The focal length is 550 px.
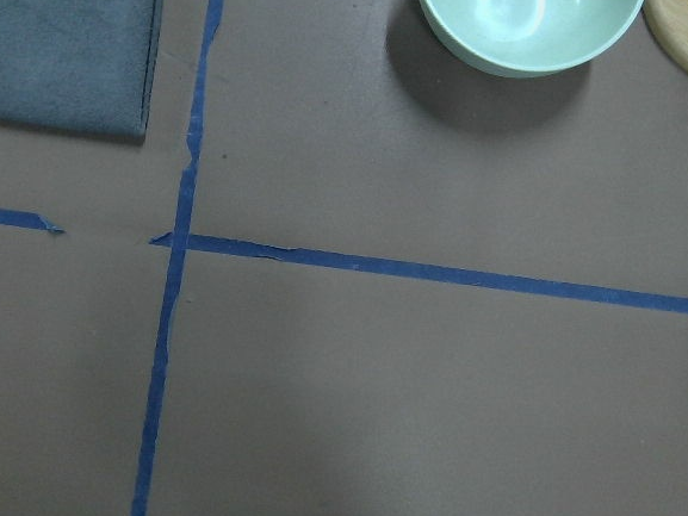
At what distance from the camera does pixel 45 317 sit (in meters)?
0.349

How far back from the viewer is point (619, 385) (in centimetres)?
35.9

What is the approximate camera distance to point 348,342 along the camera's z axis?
354 mm

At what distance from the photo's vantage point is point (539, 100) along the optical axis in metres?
0.360

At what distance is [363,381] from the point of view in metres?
0.354

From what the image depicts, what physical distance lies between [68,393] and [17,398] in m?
0.032

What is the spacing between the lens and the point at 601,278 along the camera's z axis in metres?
0.359

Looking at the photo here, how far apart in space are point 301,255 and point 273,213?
0.105ft

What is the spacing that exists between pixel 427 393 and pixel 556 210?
146 mm

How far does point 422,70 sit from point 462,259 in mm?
126

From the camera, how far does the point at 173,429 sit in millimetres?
350

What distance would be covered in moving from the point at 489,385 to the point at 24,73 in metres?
0.353

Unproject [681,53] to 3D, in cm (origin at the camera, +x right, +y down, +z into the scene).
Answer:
(22.0, -13.4, 35.7)

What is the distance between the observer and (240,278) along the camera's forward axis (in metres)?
0.353

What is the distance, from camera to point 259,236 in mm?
354

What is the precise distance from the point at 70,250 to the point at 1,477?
0.148m

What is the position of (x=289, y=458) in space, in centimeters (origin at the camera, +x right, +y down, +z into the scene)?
(-3.5, 12.7, 35.2)

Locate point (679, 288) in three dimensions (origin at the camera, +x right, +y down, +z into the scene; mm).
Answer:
(220, 20, 361)
